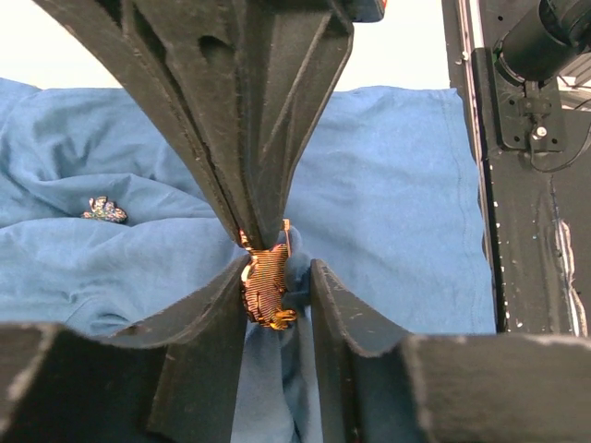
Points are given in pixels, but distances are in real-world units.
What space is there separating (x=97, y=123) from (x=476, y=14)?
40.3 cm

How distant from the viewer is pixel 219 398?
3.73 inches

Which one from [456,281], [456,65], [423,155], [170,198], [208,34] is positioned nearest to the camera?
[208,34]

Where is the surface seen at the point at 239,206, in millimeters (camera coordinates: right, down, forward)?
(-17, -5, 110)

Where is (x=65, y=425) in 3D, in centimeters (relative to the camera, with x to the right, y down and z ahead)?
(-2.4, 2.1, 3.8)

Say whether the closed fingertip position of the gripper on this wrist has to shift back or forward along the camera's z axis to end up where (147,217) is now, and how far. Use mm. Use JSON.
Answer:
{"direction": "forward", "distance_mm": 126}

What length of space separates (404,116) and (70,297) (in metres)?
0.331

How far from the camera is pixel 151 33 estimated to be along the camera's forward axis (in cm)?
7.3

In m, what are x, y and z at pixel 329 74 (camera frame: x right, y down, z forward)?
(0.011, -0.049, 0.118)

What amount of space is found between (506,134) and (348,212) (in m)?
0.180

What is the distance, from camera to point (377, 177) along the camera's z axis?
13.11 inches

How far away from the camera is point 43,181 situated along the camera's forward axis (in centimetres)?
28.7

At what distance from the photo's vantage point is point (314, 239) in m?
0.313

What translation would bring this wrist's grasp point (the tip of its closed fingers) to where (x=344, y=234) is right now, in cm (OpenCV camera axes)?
(5.0, -0.8, 16.7)

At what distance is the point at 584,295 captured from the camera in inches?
12.81

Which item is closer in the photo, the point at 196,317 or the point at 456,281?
the point at 196,317

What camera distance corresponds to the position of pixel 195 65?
0.073 meters

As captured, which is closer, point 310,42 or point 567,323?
point 310,42

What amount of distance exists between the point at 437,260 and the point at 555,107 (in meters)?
0.208

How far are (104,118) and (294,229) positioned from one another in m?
0.261

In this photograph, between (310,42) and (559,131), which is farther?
(559,131)

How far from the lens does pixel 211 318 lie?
0.281 feet

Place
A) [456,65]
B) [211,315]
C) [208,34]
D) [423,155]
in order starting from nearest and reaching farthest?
1. [208,34]
2. [211,315]
3. [423,155]
4. [456,65]

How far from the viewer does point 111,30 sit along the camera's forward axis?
7.2 cm

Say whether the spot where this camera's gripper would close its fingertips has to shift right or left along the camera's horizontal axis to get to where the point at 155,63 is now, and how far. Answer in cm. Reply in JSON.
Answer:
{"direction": "left", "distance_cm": 2.4}

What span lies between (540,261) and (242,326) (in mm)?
320

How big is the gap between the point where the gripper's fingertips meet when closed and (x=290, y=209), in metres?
0.170
